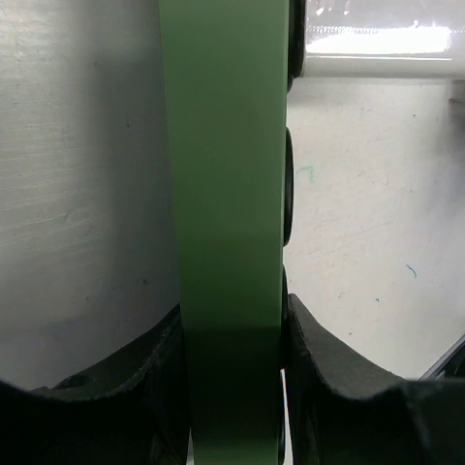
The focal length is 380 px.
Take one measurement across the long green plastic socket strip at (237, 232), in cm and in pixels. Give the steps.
Actual span ≈ 2.7 cm
Opposite edges: (176, 232), (282, 232)
Span in pixels = 282 − 176 = 106 px
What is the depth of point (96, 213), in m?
0.12
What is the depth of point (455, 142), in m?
0.28
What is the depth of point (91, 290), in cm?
12.3
